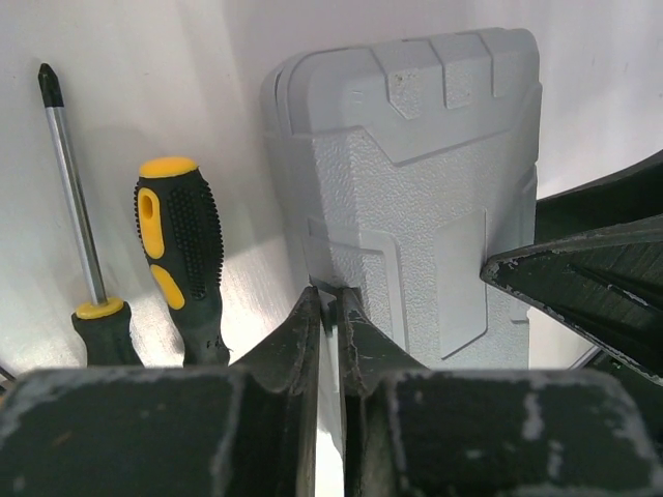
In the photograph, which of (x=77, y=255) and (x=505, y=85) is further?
(x=505, y=85)

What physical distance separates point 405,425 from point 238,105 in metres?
0.139

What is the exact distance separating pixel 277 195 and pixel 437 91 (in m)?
0.072

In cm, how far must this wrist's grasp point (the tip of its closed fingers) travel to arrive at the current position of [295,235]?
2.9

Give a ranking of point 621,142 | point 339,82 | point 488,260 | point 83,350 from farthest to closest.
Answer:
point 621,142
point 488,260
point 83,350
point 339,82

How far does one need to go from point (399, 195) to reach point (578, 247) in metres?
0.078

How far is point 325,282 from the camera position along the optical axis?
0.147m

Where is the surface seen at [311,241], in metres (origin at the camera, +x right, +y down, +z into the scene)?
(-0.008, -0.003, 0.145)

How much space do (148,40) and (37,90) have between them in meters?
0.036

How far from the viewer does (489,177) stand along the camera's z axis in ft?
0.542

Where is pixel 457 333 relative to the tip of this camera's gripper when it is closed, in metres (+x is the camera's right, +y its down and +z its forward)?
(0.057, 0.019, 0.031)

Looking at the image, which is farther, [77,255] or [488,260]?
[488,260]

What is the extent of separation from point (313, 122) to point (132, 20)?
0.066 m

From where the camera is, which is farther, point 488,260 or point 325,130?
point 488,260

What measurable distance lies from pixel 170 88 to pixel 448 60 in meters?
0.095

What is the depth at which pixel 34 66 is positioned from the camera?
11.5 cm

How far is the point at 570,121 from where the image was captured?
0.271 metres

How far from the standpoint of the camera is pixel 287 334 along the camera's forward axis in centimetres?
9.8

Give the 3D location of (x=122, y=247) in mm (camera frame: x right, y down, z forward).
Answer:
(-74, 0, 140)

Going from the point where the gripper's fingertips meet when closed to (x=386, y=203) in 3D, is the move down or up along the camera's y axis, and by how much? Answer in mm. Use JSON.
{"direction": "up", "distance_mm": 34}

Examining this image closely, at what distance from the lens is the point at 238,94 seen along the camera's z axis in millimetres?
148

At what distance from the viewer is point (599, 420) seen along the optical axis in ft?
0.103

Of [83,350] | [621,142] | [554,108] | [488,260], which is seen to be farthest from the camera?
[621,142]

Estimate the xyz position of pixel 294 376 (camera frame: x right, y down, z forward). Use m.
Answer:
(-0.007, 0.024, 0.075)

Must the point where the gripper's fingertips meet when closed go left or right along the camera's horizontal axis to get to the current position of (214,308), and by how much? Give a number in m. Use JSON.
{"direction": "left", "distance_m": 0.041}

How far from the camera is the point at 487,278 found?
179 mm

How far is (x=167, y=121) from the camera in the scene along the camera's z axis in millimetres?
138
